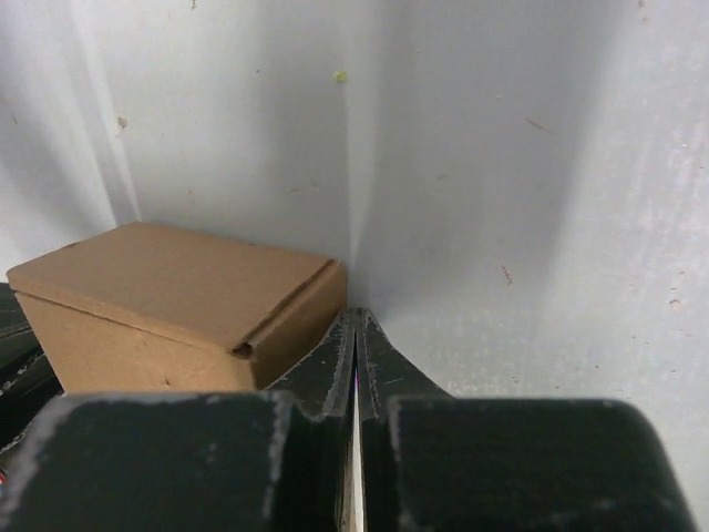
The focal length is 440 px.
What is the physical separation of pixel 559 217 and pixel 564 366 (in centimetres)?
4.8

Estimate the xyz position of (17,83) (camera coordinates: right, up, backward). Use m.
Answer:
(-0.139, 0.075, -0.174)

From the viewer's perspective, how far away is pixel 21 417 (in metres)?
0.178

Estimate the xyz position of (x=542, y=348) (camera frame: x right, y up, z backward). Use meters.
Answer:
(0.056, -0.024, -0.131)

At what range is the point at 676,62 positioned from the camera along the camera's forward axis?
0.089 metres

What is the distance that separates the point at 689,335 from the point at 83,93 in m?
0.214

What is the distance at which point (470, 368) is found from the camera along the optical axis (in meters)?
0.146

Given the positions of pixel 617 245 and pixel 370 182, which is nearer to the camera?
pixel 617 245

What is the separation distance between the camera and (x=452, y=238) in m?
0.127

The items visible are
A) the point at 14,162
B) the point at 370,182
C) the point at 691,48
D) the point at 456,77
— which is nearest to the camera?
the point at 691,48

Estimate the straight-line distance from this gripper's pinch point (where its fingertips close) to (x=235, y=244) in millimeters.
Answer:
53

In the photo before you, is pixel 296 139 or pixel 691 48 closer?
pixel 691 48

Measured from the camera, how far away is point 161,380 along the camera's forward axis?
13.7cm

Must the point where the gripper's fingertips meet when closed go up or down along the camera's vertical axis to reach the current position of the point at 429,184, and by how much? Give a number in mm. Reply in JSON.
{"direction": "up", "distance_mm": 41}

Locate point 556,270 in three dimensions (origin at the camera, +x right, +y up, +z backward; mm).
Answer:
(54, -1, -119)

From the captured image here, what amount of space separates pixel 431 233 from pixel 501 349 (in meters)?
0.044

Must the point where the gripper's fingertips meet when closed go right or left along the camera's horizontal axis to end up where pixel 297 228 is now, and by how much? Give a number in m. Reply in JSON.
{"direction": "left", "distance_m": 0.020}

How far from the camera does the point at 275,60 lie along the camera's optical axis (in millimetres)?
125

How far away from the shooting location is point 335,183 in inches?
5.31

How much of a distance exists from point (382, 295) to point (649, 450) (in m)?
0.117

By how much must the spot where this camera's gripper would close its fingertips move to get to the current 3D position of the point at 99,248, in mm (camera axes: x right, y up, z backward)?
(-96, 24, -11)

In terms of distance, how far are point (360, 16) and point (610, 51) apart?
0.195ft

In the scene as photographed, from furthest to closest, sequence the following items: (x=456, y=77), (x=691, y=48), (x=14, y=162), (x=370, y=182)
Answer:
(x=14, y=162)
(x=370, y=182)
(x=456, y=77)
(x=691, y=48)

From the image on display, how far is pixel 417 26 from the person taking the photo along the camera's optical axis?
0.346ft

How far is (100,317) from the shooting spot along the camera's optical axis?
0.441 feet

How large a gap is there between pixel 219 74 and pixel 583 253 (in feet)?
0.390
